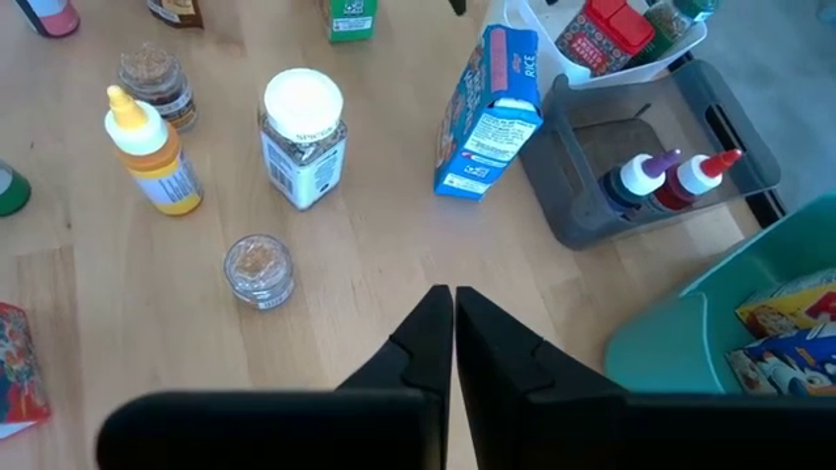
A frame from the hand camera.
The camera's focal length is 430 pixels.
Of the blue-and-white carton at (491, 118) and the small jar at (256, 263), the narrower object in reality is the small jar.
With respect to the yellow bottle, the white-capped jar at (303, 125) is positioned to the right in the frame.
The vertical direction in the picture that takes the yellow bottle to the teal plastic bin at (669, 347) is down.
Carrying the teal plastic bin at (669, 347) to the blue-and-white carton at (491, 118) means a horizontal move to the left in the frame.
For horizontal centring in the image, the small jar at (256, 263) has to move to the right.
